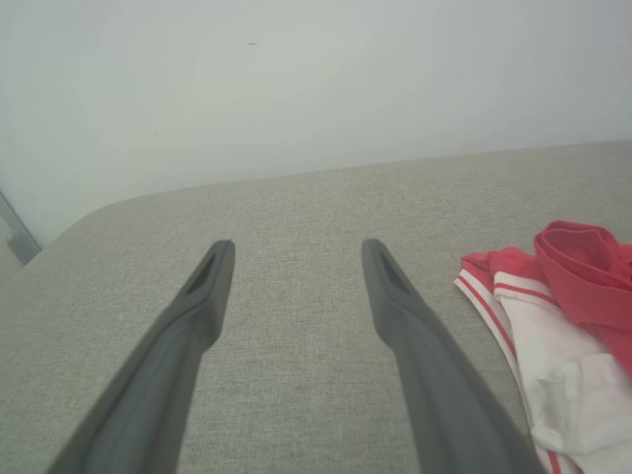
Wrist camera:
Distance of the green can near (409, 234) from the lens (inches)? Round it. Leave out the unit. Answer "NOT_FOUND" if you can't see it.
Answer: NOT_FOUND
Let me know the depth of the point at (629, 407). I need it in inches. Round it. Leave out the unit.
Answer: 6
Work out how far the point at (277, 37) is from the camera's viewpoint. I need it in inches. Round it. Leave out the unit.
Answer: 20
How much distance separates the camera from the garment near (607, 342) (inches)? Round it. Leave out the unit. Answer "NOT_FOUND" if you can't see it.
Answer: 7
